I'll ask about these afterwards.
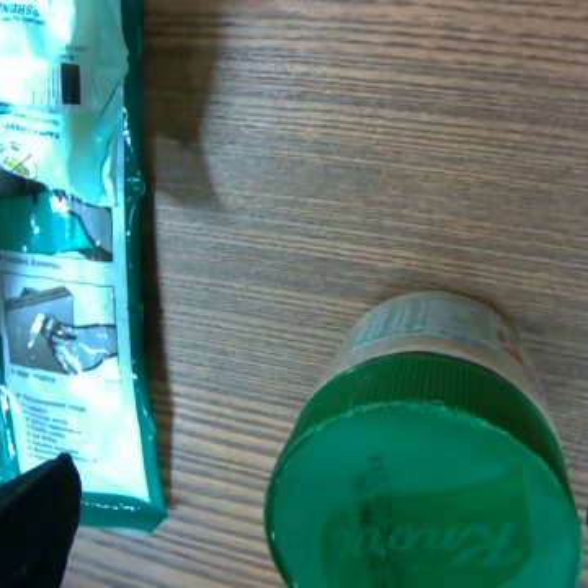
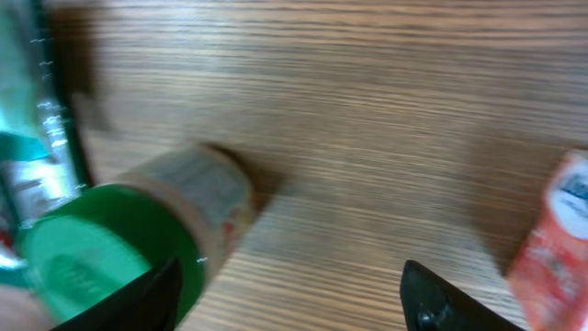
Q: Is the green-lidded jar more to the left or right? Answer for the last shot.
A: left
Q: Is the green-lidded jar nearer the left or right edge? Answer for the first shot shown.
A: right
